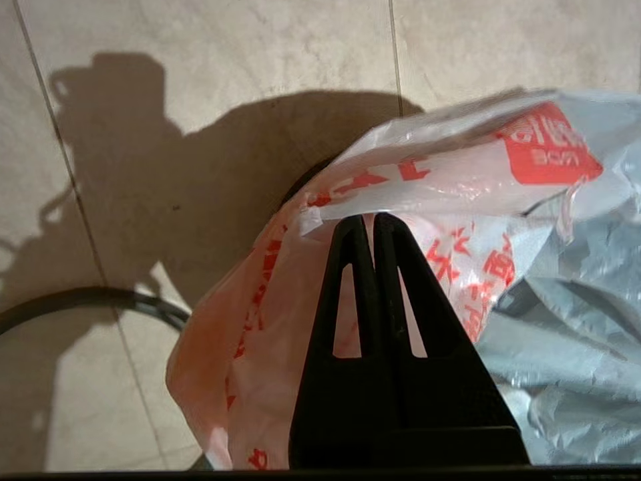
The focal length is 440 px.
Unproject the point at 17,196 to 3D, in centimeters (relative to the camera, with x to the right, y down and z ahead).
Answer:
(-26.8, -3.9, 38.6)

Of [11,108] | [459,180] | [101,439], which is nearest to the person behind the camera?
[459,180]

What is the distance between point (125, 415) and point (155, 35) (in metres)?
0.372

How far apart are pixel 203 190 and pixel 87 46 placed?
152 millimetres

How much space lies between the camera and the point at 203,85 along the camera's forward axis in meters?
0.397

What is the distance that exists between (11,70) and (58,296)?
198mm

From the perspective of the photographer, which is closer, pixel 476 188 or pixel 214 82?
pixel 476 188

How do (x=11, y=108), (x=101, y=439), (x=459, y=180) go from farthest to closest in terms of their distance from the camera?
1. (x=101, y=439)
2. (x=11, y=108)
3. (x=459, y=180)

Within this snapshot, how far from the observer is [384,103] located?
1.433 feet

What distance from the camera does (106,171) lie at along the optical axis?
0.394 metres

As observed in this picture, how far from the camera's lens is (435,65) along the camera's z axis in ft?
1.435

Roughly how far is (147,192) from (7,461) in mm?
305

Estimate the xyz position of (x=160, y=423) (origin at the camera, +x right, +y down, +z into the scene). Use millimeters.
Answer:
(-171, 196, 462)

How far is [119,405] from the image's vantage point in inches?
17.58

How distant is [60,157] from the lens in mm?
388

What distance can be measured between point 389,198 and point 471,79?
1.212 ft

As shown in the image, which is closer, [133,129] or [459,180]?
[459,180]

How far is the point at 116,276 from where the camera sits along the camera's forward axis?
0.420m

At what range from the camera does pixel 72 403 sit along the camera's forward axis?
0.434m

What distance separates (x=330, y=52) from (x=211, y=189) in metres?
0.174

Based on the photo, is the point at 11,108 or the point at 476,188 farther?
the point at 11,108

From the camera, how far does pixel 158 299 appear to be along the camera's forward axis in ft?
1.424

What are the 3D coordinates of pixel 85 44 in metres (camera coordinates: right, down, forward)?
(-0.198, -0.166, 0.371)
